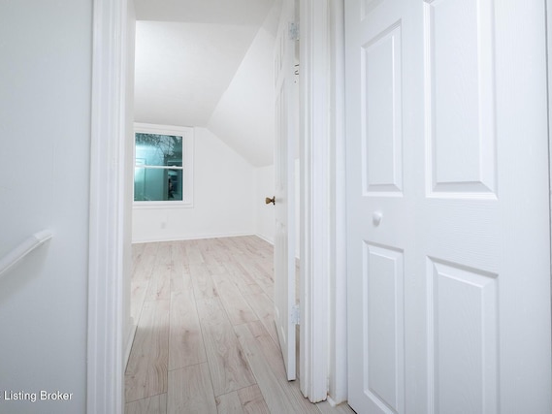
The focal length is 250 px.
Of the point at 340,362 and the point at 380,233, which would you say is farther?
the point at 340,362

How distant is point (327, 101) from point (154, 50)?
2.00 meters

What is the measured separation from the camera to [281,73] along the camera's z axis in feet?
4.52

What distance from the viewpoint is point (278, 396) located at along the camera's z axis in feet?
3.58

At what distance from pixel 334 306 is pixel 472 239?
0.60 m

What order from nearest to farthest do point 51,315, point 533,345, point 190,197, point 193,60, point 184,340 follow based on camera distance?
point 533,345 < point 51,315 < point 184,340 < point 193,60 < point 190,197

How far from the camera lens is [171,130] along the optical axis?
4.77 m

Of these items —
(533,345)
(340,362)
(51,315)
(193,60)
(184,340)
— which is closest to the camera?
(533,345)

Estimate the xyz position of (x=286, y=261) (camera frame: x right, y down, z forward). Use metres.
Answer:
(0.05, 0.26, 1.21)

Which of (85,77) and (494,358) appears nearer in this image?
(494,358)

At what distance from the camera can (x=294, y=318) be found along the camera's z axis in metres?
1.16

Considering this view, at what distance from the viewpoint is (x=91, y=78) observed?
754 millimetres

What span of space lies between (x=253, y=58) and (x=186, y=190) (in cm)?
318

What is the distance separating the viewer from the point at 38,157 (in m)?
0.74

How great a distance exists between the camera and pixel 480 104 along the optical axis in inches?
23.2

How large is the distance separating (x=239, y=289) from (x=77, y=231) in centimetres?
174

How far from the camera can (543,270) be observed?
0.50 meters

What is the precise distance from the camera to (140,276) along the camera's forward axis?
2.70 m

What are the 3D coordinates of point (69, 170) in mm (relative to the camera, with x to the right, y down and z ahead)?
(-621, -111, 752)

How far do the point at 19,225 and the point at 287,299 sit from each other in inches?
39.3

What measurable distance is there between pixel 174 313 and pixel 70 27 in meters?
1.74

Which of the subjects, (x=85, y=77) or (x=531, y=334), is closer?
(x=531, y=334)

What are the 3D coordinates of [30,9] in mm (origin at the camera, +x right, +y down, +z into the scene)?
(-723, -582, 737)
